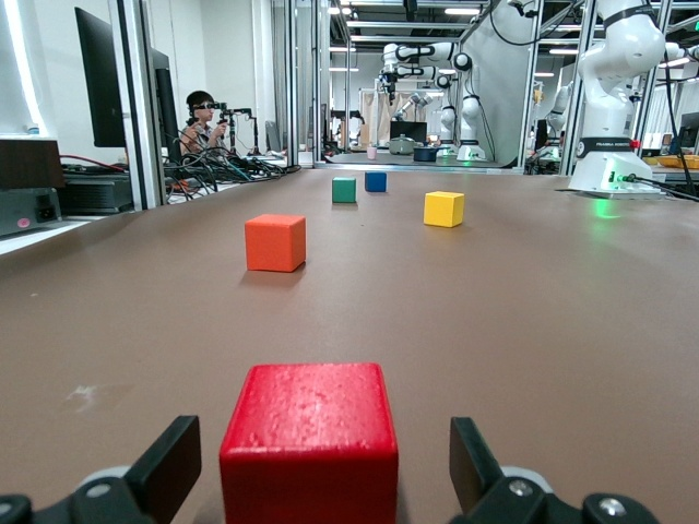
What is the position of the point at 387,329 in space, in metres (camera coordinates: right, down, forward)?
(0.024, 0.044, 0.299)

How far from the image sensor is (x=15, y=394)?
214 millimetres

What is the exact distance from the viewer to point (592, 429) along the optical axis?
19.6cm

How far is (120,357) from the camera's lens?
0.25 meters

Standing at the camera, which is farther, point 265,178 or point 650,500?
point 265,178

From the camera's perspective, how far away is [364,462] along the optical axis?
113mm

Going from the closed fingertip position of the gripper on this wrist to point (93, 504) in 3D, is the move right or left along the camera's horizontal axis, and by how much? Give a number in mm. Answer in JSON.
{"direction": "left", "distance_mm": 51}

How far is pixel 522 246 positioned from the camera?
0.56m

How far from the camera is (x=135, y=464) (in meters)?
0.12

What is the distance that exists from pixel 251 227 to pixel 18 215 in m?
0.40

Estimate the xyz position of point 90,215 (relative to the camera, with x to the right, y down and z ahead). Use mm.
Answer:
(-471, -92, 752)

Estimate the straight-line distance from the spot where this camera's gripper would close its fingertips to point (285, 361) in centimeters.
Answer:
9.2

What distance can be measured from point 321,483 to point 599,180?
121.4 cm

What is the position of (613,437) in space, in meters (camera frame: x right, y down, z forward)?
(0.118, 0.078, 0.191)

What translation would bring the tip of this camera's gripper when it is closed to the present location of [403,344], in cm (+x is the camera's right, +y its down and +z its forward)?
(4.3, -1.1, 11.2)

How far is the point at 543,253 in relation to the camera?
1.699ft

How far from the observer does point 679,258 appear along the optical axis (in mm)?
505

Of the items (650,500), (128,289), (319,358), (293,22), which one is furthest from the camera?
(293,22)

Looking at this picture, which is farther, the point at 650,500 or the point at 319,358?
the point at 319,358

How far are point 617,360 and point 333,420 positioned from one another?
0.714ft

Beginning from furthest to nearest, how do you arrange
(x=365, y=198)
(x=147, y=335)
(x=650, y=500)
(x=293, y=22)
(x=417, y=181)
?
1. (x=293, y=22)
2. (x=417, y=181)
3. (x=365, y=198)
4. (x=147, y=335)
5. (x=650, y=500)

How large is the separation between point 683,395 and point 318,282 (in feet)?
0.90

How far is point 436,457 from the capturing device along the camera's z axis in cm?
17.7

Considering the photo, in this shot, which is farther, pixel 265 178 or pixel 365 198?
pixel 265 178

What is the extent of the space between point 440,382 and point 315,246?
327 mm

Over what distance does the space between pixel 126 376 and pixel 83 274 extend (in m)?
0.22

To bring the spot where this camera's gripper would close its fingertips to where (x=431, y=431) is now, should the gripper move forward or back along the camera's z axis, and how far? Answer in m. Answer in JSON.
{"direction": "forward", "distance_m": 0.029}
